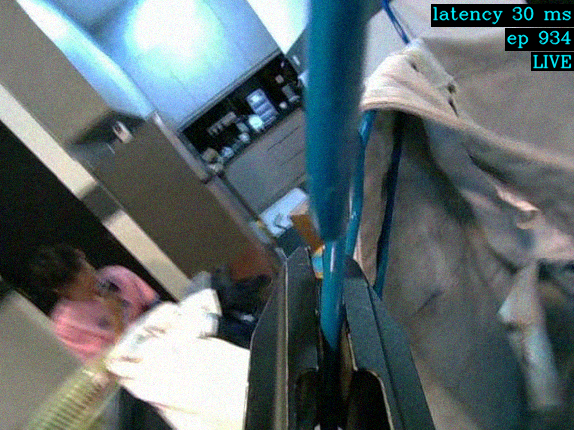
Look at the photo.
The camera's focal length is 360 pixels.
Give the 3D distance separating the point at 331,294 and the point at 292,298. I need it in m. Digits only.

0.011

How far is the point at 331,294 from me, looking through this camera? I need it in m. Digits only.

0.069

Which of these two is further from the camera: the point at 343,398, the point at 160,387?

point at 160,387

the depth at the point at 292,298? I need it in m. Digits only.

0.076

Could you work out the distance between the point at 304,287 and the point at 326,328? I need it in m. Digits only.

0.012

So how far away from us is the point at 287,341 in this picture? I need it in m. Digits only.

0.067

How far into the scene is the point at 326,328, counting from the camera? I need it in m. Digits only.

0.071

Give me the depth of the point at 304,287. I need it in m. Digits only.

0.080

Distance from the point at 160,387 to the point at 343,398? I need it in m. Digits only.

0.596

